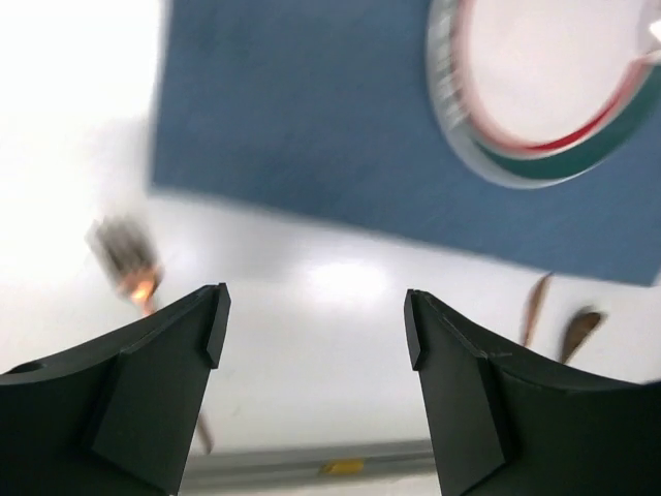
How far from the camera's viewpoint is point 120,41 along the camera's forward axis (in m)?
0.205

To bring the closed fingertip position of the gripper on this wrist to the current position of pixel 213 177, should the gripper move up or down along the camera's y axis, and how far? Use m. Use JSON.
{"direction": "up", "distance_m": 0.061}

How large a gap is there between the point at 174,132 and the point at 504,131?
22.0 cm

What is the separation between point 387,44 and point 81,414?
242 mm

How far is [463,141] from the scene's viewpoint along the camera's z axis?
281 millimetres

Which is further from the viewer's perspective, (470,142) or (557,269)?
(557,269)

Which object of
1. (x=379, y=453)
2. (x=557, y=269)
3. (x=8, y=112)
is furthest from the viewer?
(x=379, y=453)

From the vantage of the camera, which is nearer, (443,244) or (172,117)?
(172,117)

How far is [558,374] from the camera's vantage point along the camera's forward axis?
72mm

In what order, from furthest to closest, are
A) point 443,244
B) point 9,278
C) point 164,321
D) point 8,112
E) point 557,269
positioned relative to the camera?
point 557,269, point 443,244, point 9,278, point 8,112, point 164,321

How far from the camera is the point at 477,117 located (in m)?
0.276

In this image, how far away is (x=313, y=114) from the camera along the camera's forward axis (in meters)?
0.245

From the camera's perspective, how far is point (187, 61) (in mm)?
215

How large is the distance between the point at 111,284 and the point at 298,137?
151mm

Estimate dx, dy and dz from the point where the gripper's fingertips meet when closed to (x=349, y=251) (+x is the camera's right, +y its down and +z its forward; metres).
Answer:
(0.020, -0.017, 0.149)

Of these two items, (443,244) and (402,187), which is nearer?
(402,187)

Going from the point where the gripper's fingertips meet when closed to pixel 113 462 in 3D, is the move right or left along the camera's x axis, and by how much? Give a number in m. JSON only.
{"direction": "left", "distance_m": 0.037}

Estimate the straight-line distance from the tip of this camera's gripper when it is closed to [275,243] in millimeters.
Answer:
134

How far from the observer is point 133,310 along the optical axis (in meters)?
0.268

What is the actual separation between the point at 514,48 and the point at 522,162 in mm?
79

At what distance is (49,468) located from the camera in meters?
0.065

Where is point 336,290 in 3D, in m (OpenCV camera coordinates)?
(0.004, 0.030, 0.309)

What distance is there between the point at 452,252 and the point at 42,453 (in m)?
0.304

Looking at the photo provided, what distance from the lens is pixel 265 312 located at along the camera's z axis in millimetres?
299

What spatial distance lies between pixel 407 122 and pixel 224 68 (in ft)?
0.387

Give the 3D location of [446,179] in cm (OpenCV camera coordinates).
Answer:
(8.3, -5.2, 29.1)

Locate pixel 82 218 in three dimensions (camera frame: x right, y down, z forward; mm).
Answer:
(-145, -19, 235)
